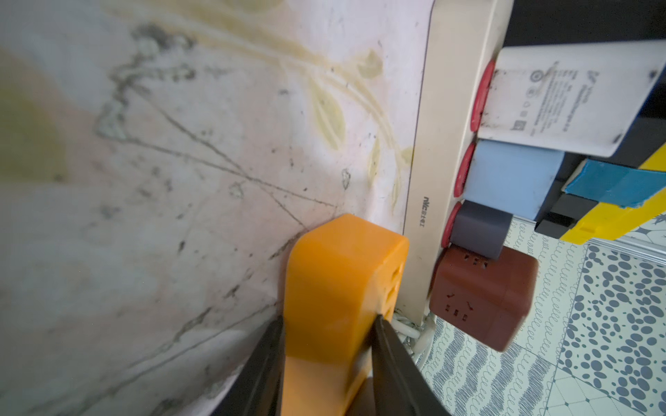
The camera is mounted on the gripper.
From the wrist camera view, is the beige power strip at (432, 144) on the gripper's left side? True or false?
false

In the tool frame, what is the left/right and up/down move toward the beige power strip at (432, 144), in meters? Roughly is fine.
It's 0.07 meters right and 0.05 meters up in the gripper's frame.

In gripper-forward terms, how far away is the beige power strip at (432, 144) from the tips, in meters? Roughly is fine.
Still 0.09 meters.

